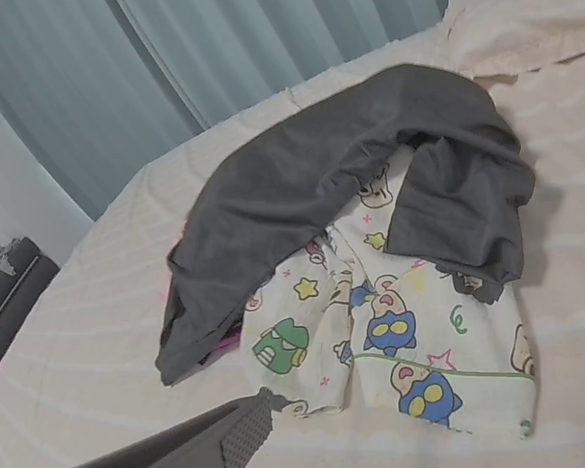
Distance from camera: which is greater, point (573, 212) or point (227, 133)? point (227, 133)
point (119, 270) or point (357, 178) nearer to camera point (357, 178)
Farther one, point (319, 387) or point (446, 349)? point (319, 387)
